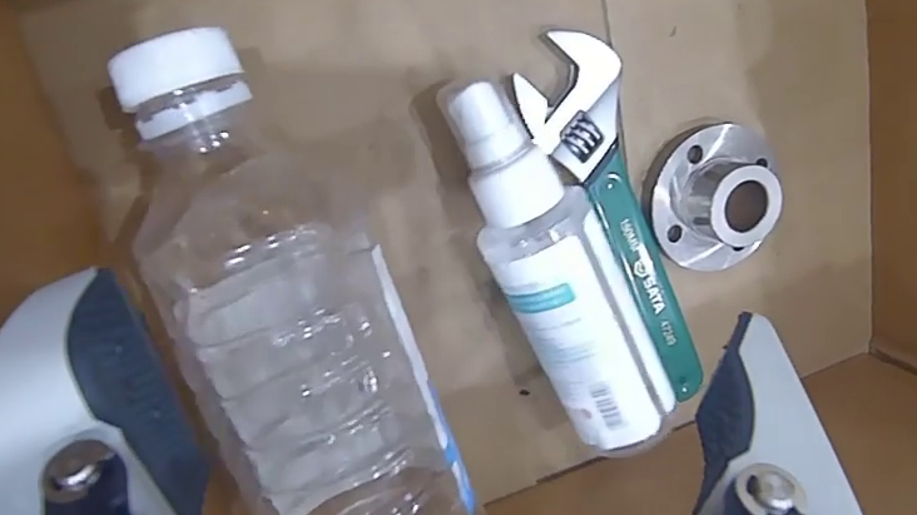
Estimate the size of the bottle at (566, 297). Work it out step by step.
Real size ≈ 13.5 cm
Endpoints: (471, 83), (634, 449)
Size in pixels = sqrt((634 - 471)^2 + (449 - 83)^2) = 401 px
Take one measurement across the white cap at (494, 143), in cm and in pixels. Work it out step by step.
Real size ≈ 4.4 cm
Endpoints: (465, 84), (532, 219)
Size in pixels = sqrt((532 - 465)^2 + (219 - 84)^2) = 151 px
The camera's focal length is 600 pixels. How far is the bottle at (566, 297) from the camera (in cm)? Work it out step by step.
Depth = focal length * real size / size in pixels = 600 * 13.5 / 401 = 20.2 cm
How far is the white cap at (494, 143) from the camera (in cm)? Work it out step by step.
Depth = focal length * real size / size in pixels = 600 * 4.4 / 151 = 17.5 cm
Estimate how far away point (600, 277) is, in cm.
19.2
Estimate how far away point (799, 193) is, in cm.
22.2
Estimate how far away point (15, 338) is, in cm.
8.9
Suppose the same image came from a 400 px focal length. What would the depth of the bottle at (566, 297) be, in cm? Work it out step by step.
Depth = focal length * real size / size in pixels = 400 * 13.5 / 401 = 13.5 cm
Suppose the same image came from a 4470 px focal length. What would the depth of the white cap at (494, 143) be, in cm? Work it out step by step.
Depth = focal length * real size / size in pixels = 4470 * 4.4 / 151 = 130.3 cm
